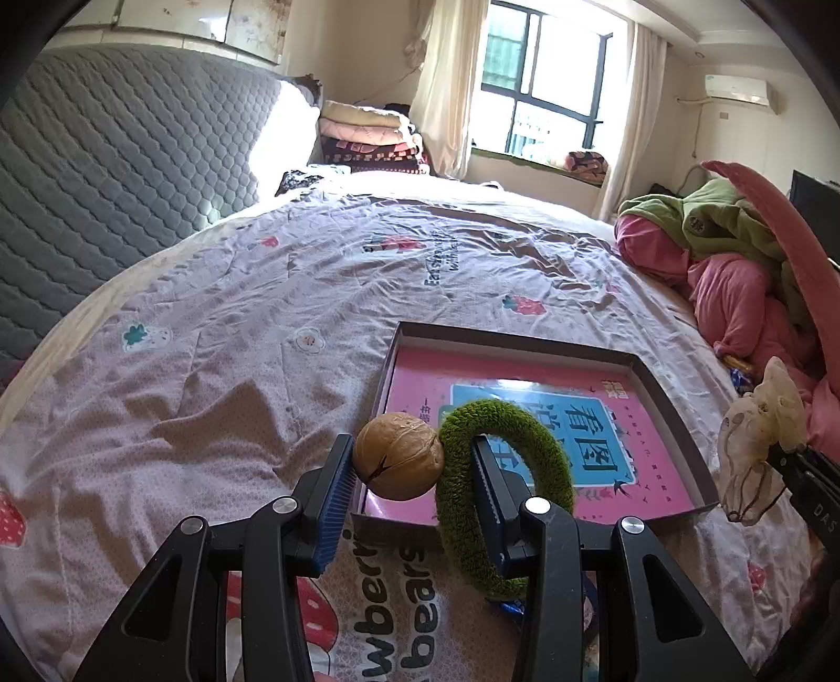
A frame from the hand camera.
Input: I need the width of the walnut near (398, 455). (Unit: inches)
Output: 1.2in
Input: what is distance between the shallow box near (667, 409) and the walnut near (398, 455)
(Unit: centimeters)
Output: 32.7cm
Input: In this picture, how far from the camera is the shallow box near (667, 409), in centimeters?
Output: 27.1cm
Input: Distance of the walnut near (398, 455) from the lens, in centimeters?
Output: 10.4cm
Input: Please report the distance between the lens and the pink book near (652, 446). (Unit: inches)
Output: 10.0in
